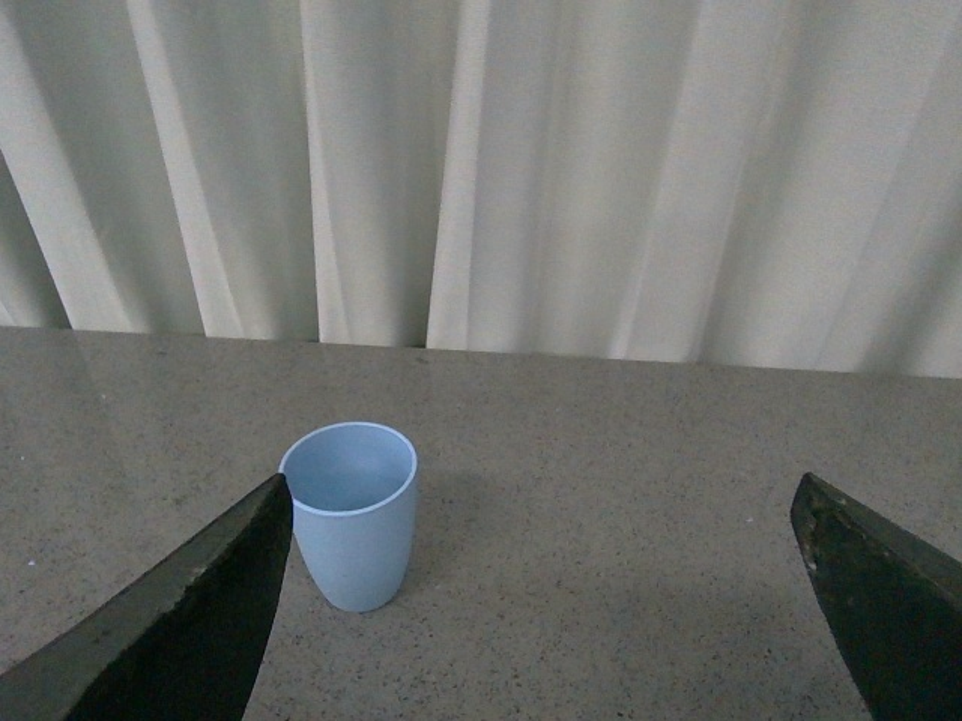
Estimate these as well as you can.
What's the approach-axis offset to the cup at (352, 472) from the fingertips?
229mm.
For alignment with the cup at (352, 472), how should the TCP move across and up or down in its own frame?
92mm left, 185mm down.
